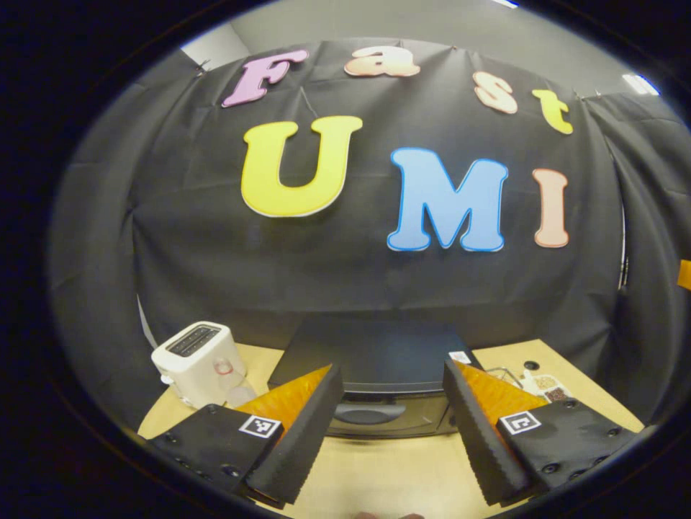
Q: Depth to the spot at pixel (x=544, y=266), please.
(A) 0.15 m
(B) 0.23 m
(C) 0.36 m
(D) 0.55 m
A: (D)
Q: How far into the scene is the spot at pixel (x=381, y=410), counting from the camera?
(A) 0.27 m
(B) 0.73 m
(C) 0.52 m
(D) 0.37 m
A: (A)
Q: does the spot at pixel (x=369, y=169) exceed 0.23 m in distance from the camera
(A) Yes
(B) No
A: (A)
Q: Guess how far the spot at pixel (x=243, y=365) is from the lens.
(A) 0.36 m
(B) 0.55 m
A: (B)
